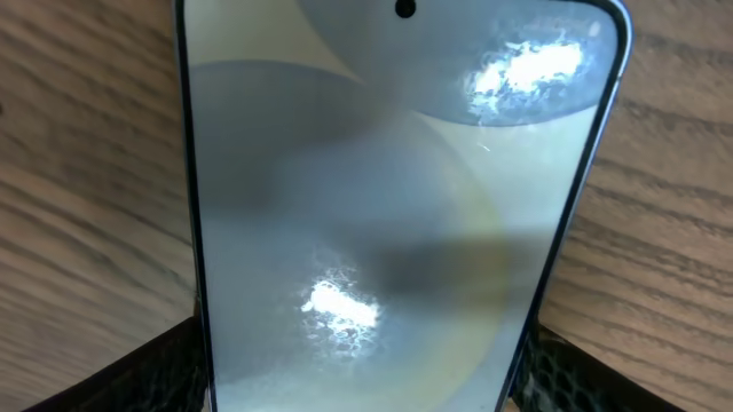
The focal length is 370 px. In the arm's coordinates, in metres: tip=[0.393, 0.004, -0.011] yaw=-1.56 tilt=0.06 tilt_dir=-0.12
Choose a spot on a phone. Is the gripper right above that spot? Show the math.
Phone: pixel (367, 206)
Where the gripper would land: (364, 338)
Gap right in the image ≈ 0.000 m
Gap up in the image ≈ 0.039 m
Image right, in the arm's axes = (cos(yaw), sin(yaw)) = (cos(-1.56), sin(-1.56)) = (0.011, -1.000)
Image up, in the arm's axes = (-sin(yaw), cos(yaw)) = (1.000, 0.011)
Move = gap right × image right + gap up × image up = 0.000 × (0.011, -1.000) + 0.039 × (1.000, 0.011) = (0.039, 0.000) m
Goal = tip + move = (0.393, 0.004) + (0.039, 0.000) = (0.432, 0.004) m
Length of the move = √(0.039² + 0.000²) = 0.039 m
Lined up (within 0.02 m)? 0.039 ≥ 0.02, so no
